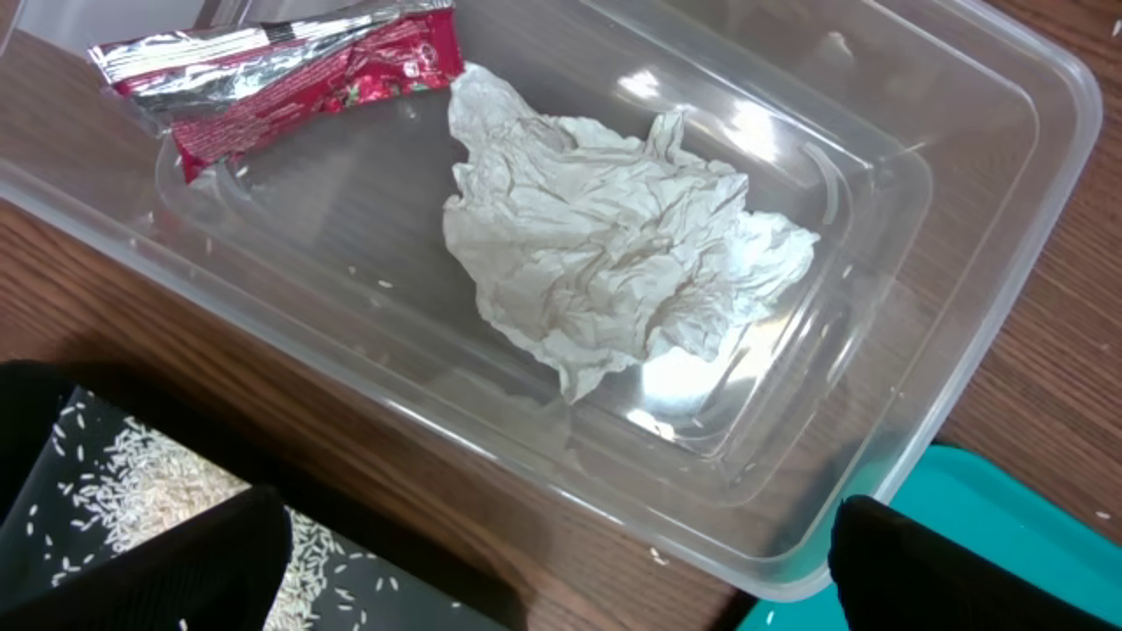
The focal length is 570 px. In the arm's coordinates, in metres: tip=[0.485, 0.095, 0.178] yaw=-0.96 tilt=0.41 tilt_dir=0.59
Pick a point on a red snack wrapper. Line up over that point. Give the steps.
Red snack wrapper: at (228, 86)
Where the gripper would land: (556, 374)
Offset right in the picture ≈ -0.127 m
Offset up in the picture ≈ 0.115 m
Picture right, in the arm's axes = (cos(yaw), sin(yaw)) = (cos(-0.96), sin(-0.96)) = (0.574, -0.819)
Picture up, in the arm's axes = (-sin(yaw), cos(yaw)) = (0.819, 0.574)
Move = offset right · picture right + offset up · picture up = -0.127 · (0.574, -0.819) + 0.115 · (0.819, 0.574) = (0.021, 0.170) m
New position = tip + move = (0.485, 0.095) + (0.021, 0.170) = (0.506, 0.265) m
Distance to move = √(0.021² + 0.170²) = 0.171 m
Lined up before moving (within 0.02 m)? 0.171 ≥ 0.02, so no
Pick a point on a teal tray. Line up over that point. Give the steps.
Teal tray: at (959, 496)
Where the gripper would land: (556, 374)
Offset right in the picture ≈ 0.199 m
Offset up in the picture ≈ -0.060 m
Picture right, in the arm's axes = (cos(yaw), sin(yaw)) = (cos(-0.96), sin(-0.96)) = (0.574, -0.819)
Picture up, in the arm's axes = (-sin(yaw), cos(yaw)) = (0.819, 0.574)
Move = offset right · picture right + offset up · picture up = 0.199 · (0.574, -0.819) + (-0.060) · (0.819, 0.574) = (0.065, -0.197) m
New position = tip + move = (0.485, 0.095) + (0.065, -0.197) = (0.550, -0.102) m
Distance to move = √(0.065² + (-0.197)²) = 0.207 m
Lined up before moving (within 0.02 m)? 0.207 ≥ 0.02, so no
